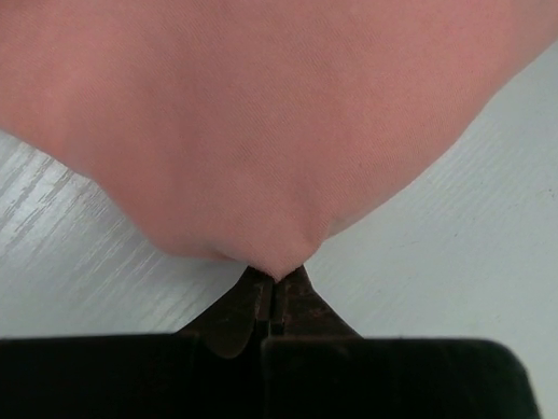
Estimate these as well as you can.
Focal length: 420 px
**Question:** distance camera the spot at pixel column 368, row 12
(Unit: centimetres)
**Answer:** Depth: 10.5 centimetres.

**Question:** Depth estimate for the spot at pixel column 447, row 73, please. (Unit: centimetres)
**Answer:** The spot at pixel column 447, row 73 sits about 11.3 centimetres away.

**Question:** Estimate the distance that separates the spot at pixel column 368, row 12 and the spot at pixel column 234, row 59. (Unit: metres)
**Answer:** Approximately 0.036 metres.

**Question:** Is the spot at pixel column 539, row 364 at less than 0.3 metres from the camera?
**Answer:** Yes.

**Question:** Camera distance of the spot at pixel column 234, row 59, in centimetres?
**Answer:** 10.7 centimetres from the camera.

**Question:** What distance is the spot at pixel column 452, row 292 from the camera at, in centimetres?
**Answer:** 18.2 centimetres.

